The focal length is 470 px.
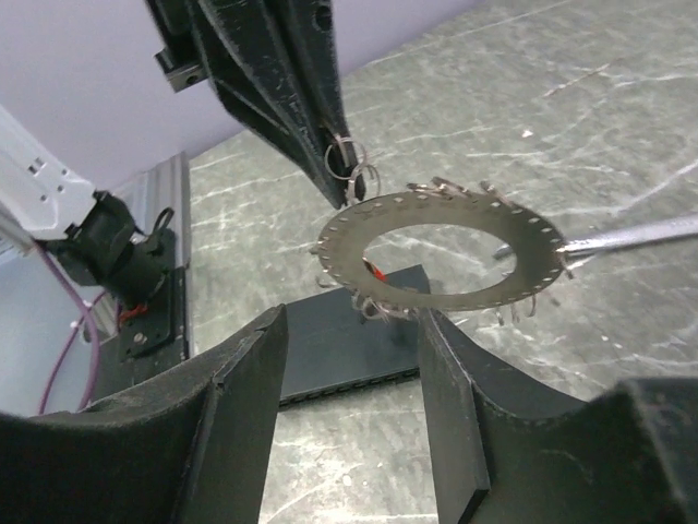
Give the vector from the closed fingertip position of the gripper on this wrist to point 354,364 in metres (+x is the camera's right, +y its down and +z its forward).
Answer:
(0.004, 0.068, 0.251)

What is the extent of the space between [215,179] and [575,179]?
0.51 m

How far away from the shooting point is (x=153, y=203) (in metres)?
0.75

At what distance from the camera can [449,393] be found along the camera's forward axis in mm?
85

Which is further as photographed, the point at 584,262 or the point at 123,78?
the point at 123,78

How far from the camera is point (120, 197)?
2.629ft

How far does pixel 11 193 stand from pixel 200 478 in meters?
0.47

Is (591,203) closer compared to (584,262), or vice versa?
(584,262)

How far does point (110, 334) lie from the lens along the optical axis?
23.34 inches

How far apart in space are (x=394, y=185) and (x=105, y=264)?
0.33 meters

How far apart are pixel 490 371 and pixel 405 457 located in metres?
0.30

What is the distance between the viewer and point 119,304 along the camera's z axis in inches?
23.50

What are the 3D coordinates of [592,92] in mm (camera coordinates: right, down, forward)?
(274, -191, 515)

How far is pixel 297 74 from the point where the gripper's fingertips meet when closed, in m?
0.10

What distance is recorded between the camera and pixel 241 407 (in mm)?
95

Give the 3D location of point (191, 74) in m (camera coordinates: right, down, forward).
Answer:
(-0.072, -0.086, 0.220)

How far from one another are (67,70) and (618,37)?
74.0 centimetres

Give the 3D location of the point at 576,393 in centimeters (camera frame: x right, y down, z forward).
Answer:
(16.7, 9.6, 33.8)

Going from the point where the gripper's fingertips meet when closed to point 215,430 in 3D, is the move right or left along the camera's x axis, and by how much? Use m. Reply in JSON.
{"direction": "left", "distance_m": 0.024}

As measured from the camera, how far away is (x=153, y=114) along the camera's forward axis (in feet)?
2.49

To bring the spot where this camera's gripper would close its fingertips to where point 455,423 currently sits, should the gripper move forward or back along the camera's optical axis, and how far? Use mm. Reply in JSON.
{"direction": "back", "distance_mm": 69}

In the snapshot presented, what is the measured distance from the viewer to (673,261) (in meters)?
0.37

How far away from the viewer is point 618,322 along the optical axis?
1.166ft

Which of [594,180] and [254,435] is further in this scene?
[594,180]

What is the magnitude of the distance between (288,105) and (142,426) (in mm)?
156

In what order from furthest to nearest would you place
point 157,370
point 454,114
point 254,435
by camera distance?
point 454,114 > point 157,370 > point 254,435

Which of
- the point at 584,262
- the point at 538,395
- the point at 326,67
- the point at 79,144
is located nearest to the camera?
the point at 538,395
